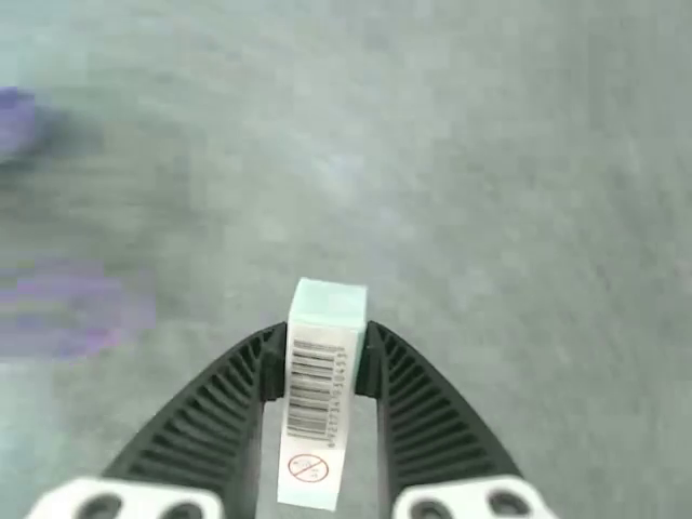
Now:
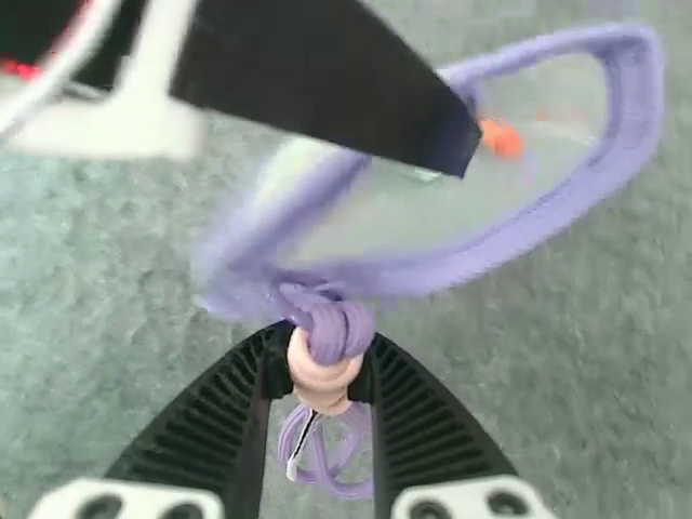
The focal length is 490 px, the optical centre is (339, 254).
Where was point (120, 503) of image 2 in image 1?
on the gripper
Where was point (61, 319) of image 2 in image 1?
[26, 377]
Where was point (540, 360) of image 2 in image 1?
[536, 273]
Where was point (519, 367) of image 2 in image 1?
[514, 287]
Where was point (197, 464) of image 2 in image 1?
on the gripper
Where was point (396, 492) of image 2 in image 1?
on the gripper
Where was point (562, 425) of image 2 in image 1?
[576, 337]
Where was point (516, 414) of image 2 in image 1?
[522, 339]
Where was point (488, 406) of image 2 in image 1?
[489, 339]
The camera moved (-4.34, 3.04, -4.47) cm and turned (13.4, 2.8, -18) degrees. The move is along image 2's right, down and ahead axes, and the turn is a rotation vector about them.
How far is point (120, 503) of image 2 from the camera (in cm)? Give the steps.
In image 1: it moves with the camera, so can't triangulate
Depth ~ 7.2 cm
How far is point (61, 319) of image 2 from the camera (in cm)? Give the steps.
In image 1: (26, 377)
Lens distortion: small
With the camera's turn undone = (26, 377) rotated by (-13.4, -2.8, 18) degrees = (-76, 391)
Parallax in x = -76 - 61 = -137 px
Pixels from centre = -76 - 339 = -415 px
Depth = (focal length * move right - pixels from centre * move ahead) / parallax = (490 * (-4.34) - (-415) * (-4.47)) / (-137) = (-2126.6 - 1855.05) / (-137) = -3981.65 / (-137) = 29.1 cm
